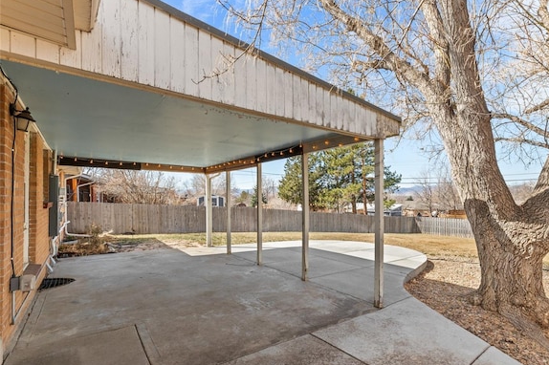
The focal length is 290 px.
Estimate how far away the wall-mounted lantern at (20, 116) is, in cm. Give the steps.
Edges: (15, 103), (26, 132)
Physical size: about 31.5 cm
Size in pixels = sqrt((26 - 15)^2 + (132 - 103)^2) = 31 px
Depth = focal length * physical size / size in pixels = 290 * 31.5 / 31 = 294.7 cm
